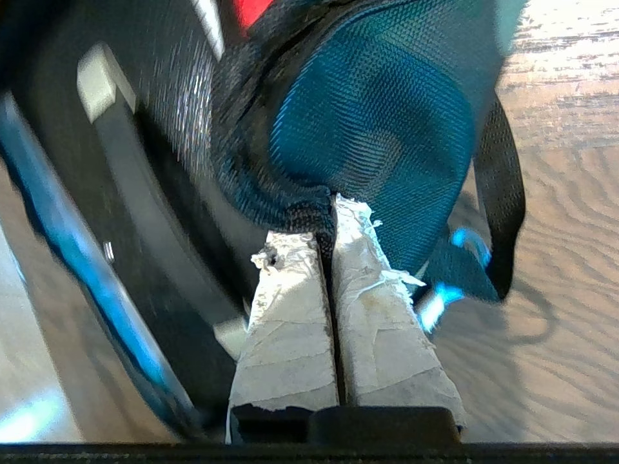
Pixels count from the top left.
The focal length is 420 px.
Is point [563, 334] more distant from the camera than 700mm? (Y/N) N.
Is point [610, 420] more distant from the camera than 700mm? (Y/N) N.
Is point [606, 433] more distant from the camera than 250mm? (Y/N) Y.
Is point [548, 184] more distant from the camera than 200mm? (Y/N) Y.
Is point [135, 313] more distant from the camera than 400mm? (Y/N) N.
